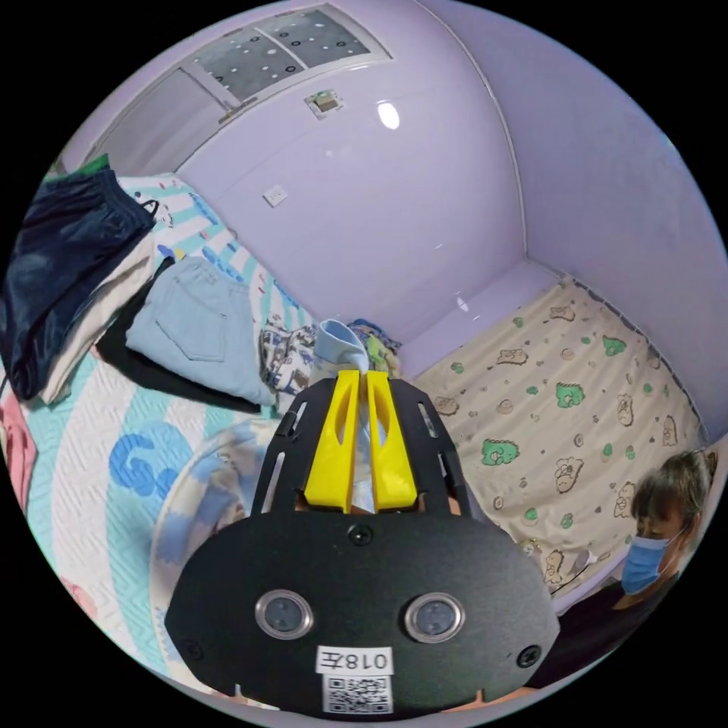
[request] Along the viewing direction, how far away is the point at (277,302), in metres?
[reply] Approximately 1.20 m.
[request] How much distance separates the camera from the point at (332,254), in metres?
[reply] Approximately 1.47 m.
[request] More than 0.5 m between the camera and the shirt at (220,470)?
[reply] No.
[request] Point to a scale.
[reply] I don't see a scale.
